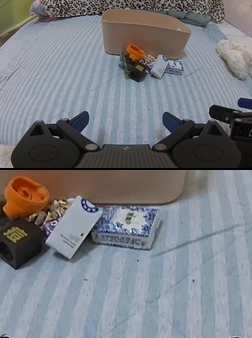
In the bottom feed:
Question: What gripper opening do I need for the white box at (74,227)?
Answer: 32 mm

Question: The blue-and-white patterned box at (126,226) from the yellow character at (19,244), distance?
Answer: 108 mm

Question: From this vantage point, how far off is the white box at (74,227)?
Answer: 321 mm

